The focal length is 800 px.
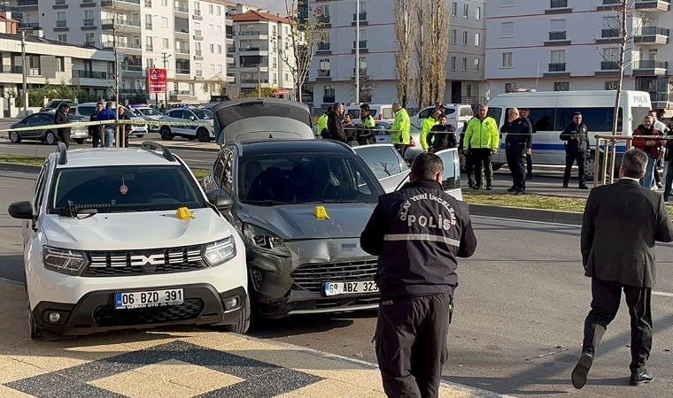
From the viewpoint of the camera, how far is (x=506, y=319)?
24.7 feet

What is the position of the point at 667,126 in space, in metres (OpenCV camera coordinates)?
(8.53, -1.86, 20.64)

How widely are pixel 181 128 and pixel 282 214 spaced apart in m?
31.9

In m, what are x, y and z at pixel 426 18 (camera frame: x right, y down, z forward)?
(6.47, -13.03, 57.62)

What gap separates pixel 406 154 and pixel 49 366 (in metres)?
15.8

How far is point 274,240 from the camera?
23.3 ft

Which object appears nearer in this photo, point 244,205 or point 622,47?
point 244,205

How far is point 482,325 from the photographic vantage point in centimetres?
733

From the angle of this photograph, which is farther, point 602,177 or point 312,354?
point 602,177

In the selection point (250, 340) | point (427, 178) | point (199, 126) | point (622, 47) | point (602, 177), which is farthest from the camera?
point (199, 126)

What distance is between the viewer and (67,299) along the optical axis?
5965 mm

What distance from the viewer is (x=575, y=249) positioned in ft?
37.2

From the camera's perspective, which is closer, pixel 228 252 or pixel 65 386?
pixel 65 386

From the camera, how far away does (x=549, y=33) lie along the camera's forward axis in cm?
6400

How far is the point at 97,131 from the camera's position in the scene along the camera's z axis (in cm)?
2550

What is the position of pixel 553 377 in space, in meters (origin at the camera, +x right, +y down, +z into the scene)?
(1.59, 1.31, 5.88)

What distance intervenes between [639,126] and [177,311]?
1333 cm

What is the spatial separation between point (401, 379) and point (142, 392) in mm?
1987

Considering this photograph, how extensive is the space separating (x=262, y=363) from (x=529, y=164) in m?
16.5

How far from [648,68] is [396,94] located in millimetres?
21984

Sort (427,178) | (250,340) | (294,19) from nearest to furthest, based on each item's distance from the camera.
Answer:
(427,178) → (250,340) → (294,19)

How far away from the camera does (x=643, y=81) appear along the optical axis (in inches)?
2411

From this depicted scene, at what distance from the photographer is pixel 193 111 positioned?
39.8 meters
